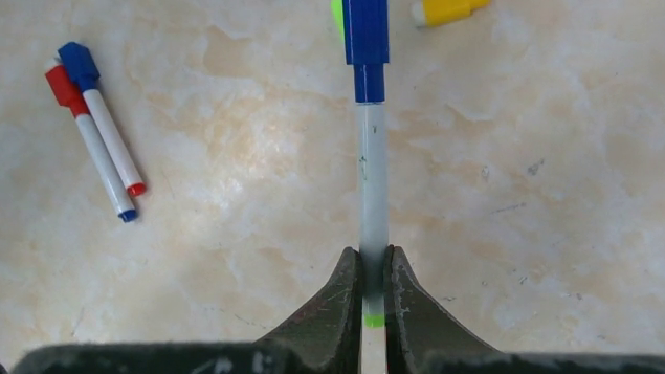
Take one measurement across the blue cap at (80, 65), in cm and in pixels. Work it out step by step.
Physical size: about 3.1 cm
Edges: (69, 43), (91, 88)
Apparent size = sqrt((91 - 69)^2 + (88 - 43)^2) = 50 px
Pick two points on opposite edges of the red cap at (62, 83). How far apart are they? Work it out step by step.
Physical size: about 3.7 cm
Edges: (52, 63), (78, 115)
Apparent size = sqrt((78 - 52)^2 + (115 - 63)^2) = 58 px
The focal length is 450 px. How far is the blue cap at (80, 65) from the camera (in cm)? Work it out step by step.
Distance from the camera = focal length * physical size / apparent size = 450 * 3.1 / 50 = 27.9 cm
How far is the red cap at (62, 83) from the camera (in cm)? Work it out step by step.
Distance from the camera = focal length * physical size / apparent size = 450 * 3.7 / 58 = 28.7 cm
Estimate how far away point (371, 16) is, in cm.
12.6
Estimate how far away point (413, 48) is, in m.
0.25
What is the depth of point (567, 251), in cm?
22.7
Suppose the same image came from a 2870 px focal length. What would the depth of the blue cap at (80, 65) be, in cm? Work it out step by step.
Distance from the camera = focal length * physical size / apparent size = 2870 * 3.1 / 50 = 177.9 cm
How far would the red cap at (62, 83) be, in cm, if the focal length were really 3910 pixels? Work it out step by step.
Distance from the camera = focal length * physical size / apparent size = 3910 * 3.7 / 58 = 249.4 cm
